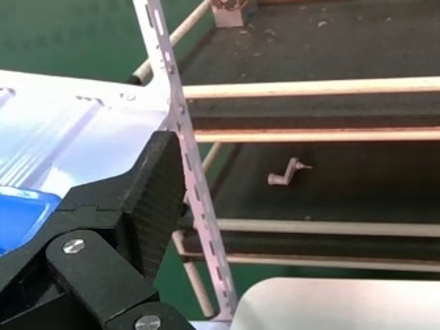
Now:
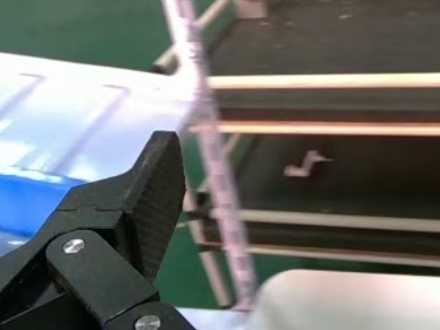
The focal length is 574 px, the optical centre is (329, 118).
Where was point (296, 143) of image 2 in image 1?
[276, 152]
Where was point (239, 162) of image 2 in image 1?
[220, 172]
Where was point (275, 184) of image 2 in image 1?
[256, 193]
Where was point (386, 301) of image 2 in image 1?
[369, 307]
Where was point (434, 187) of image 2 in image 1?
[415, 191]
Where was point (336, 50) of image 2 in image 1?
[315, 57]
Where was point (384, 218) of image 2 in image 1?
[366, 224]
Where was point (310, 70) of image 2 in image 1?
[289, 77]
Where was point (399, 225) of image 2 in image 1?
[382, 230]
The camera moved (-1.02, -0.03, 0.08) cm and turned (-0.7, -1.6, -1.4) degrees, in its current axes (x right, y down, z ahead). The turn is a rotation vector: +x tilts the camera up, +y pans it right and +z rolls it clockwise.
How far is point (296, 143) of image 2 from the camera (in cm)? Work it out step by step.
In image 1: (276, 152)
Lens distortion: small
Corrected for the turn = (276, 152) rotated by (0.7, 1.6, 1.4) degrees = (291, 144)
Disparity in x = 291 − 296 = -5 px, too small to triangulate
Depth by eye ≈ 161.9 cm
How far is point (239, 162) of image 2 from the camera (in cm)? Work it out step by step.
In image 1: (220, 172)
Lens distortion: small
Corrected for the turn = (220, 172) rotated by (0.7, 1.6, 1.4) degrees = (235, 162)
Disparity in x = 235 − 239 = -4 px, too small to triangulate
Depth by eye ≈ 155.6 cm
